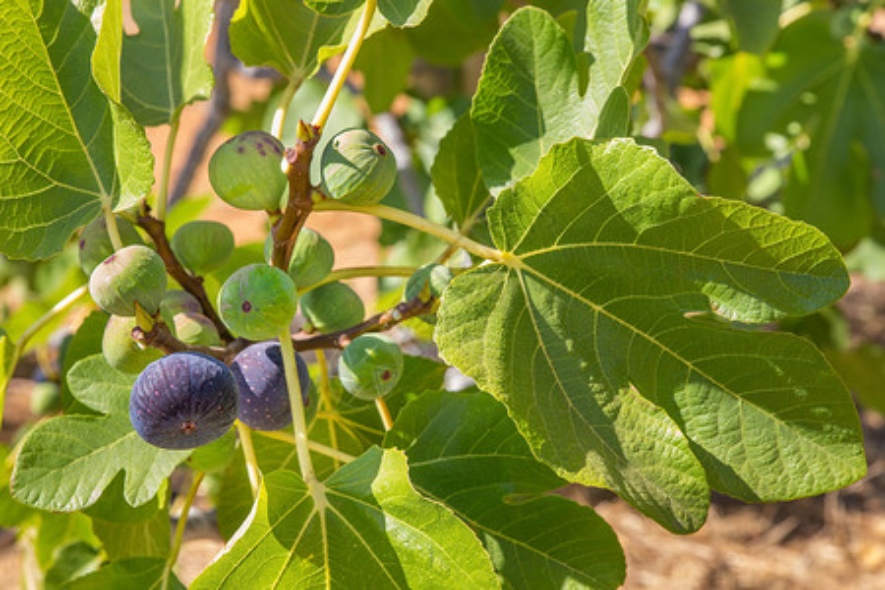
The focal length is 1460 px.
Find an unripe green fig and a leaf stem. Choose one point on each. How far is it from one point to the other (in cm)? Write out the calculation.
Unripe green fig: pixel (248, 172), depth: about 61.2 cm
Leaf stem: pixel (413, 225), depth: about 62.3 cm
Gap in the image plane: about 7.2 cm
Depth gap = 62.3 - 61.2 = 1.1 cm
Straight-line distance = sqrt(gap in the image plane^2 + depth gap^2) = sqrt(7.2^2 + 1.1^2) = 7.3 cm
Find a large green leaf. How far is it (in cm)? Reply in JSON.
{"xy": [651, 337], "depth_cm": 62.2}
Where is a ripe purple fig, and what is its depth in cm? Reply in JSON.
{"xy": [183, 402], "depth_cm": 57.1}
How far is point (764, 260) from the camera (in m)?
0.590
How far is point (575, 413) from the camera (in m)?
0.612
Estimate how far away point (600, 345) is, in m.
0.622
